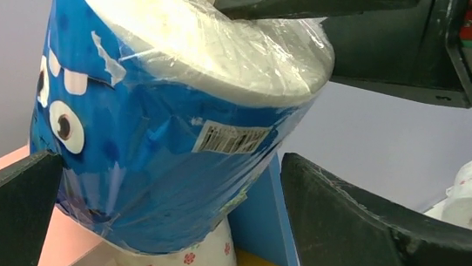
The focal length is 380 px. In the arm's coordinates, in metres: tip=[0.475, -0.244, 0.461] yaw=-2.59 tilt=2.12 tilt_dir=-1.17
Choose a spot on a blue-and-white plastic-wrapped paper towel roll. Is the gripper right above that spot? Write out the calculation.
Blue-and-white plastic-wrapped paper towel roll: at (179, 87)
Where the gripper would land: (168, 159)
Error right in the image ≈ 0.013 m
Error up in the image ≈ -0.032 m (measured parallel to the ground, though from here the point appears above the landing spot)
Image right, in the arm's axes = (cos(yaw), sin(yaw)) = (cos(-2.59), sin(-2.59)) = (-0.852, -0.524)
Image up, in the arm's axes = (-sin(yaw), cos(yaw)) = (0.524, -0.852)
Move = error right × image right + error up × image up = 0.013 × (-0.852, -0.524) + (-0.032) × (0.524, -0.852) = (-0.028, 0.020) m
New position = tip + move = (0.475, -0.244) + (-0.028, 0.020) = (0.447, -0.224) m
Distance to move = √((-0.028)² + 0.020²) = 0.034 m
Lined up (within 0.02 m)? 0.034 ≥ 0.02, so no
